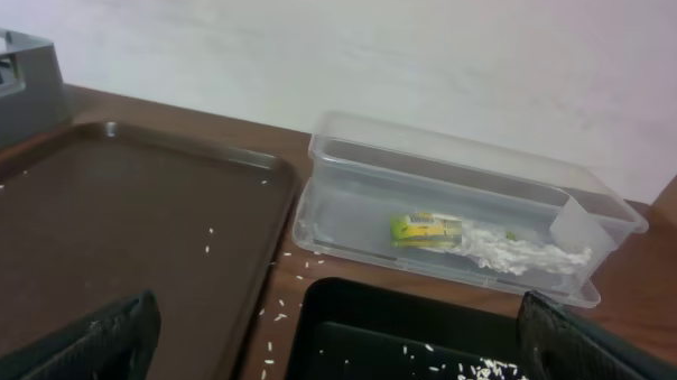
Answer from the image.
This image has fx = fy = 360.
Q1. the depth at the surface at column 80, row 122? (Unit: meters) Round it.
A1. About 0.50 m

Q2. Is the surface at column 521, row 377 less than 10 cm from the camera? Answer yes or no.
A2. No

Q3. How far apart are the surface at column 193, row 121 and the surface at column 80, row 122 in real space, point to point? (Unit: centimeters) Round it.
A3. About 15 cm

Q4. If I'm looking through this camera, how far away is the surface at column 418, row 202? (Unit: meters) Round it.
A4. About 0.37 m

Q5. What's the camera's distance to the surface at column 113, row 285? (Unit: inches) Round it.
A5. About 11 in

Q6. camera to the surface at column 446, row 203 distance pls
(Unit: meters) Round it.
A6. About 0.37 m

